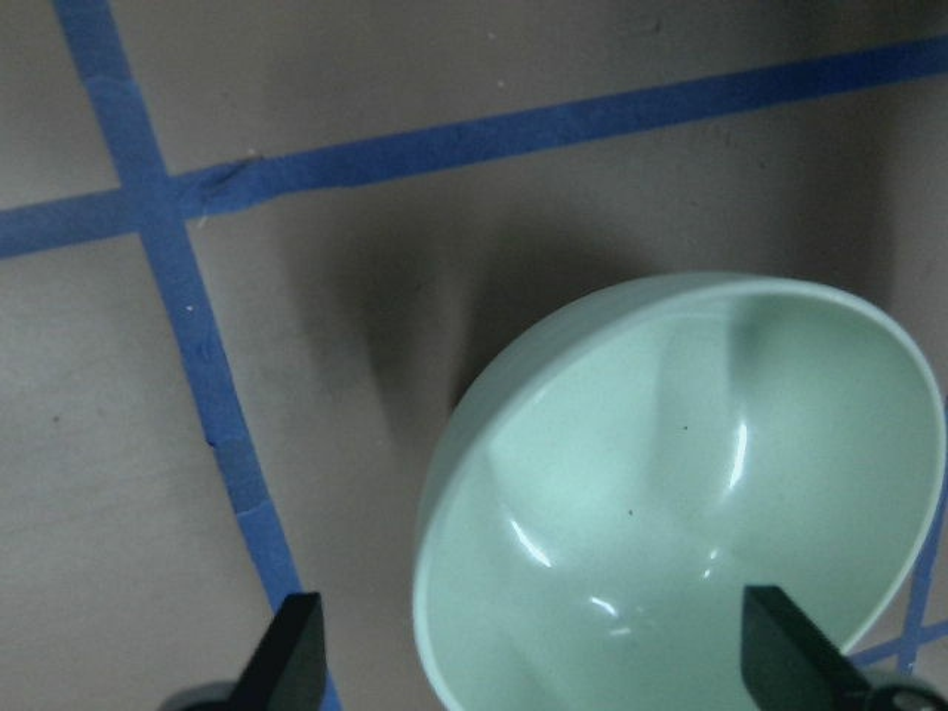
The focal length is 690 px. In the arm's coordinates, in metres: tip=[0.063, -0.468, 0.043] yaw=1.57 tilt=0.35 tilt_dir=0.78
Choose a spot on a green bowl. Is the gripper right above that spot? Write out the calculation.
Green bowl: at (689, 437)
Going straight down, the gripper lands at: (488, 522)
Error right in the picture ≈ 0.066 m
Error up in the picture ≈ 0.012 m
Picture right, in the arm's axes = (cos(yaw), sin(yaw)) = (cos(1.57), sin(1.57)) = (0.001, 1.000)
Picture up, in the arm's axes = (-sin(yaw), cos(yaw)) = (-1.000, 0.001)
Move = error right × picture right + error up × picture up = 0.066 × (0.001, 1.000) + 0.012 × (-1.000, 0.001) = (-0.012, 0.066) m
Target = tip + move = (0.063, -0.468) + (-0.012, 0.066) = (0.051, -0.402) m
Length of the move = √((-0.012)² + 0.066²) = 0.067 m
Lined up (within 0.02 m)? 0.067 ≥ 0.02, so no
